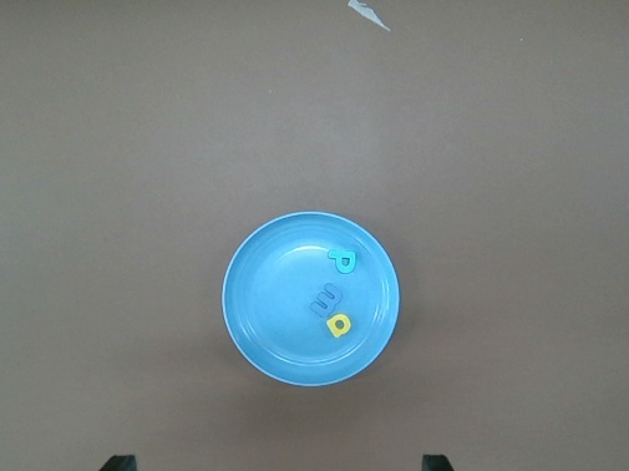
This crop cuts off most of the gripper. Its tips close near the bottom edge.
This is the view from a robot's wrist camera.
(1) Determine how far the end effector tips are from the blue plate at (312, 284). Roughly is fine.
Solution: About 40 centimetres straight-line.
